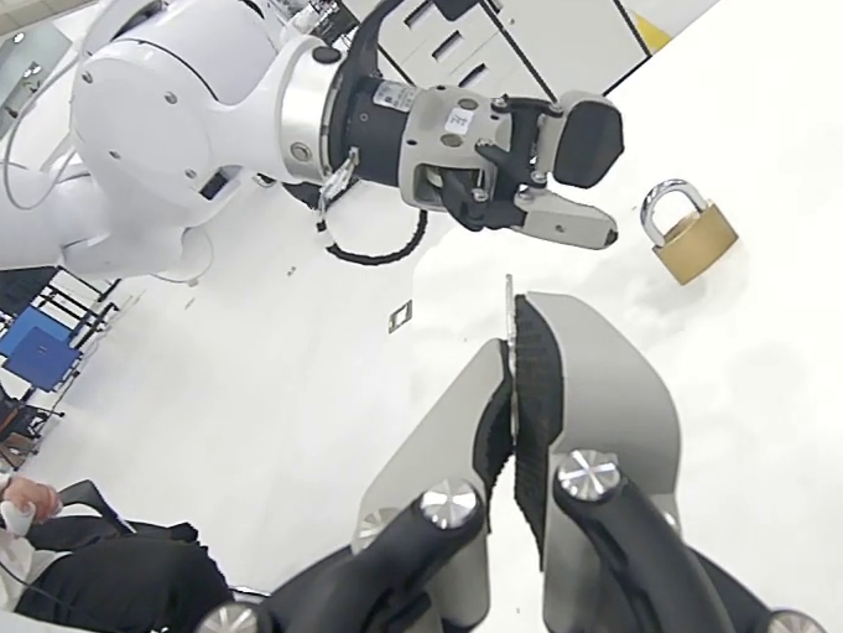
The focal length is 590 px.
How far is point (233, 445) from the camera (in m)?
2.957
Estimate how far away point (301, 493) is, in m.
2.299
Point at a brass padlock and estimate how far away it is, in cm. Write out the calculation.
Location: (703, 235)
Opposite edges: (653, 249), (711, 203)
Apparent span = sqrt((711 - 653)^2 + (249 - 203)^2) = 74 px
Actual span: about 4.3 cm
Distance from the camera = focal length * actual span / apparent span = 590 * 4.3 / 74 = 34.3 cm
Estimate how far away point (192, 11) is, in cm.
30.7
